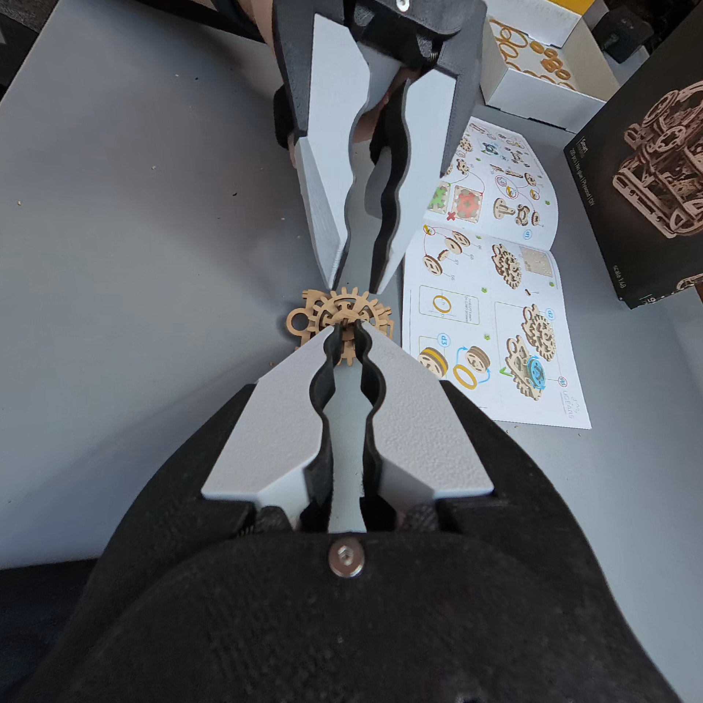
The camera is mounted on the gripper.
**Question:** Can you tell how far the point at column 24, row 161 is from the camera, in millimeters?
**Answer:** 164 mm

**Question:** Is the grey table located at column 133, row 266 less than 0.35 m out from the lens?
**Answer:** Yep

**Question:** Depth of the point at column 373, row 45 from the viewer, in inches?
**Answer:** 5.3 in

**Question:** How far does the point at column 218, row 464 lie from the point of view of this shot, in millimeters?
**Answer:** 70 mm

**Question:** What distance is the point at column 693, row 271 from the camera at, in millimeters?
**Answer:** 218 mm

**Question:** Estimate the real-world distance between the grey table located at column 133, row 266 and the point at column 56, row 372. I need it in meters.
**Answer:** 0.064 m

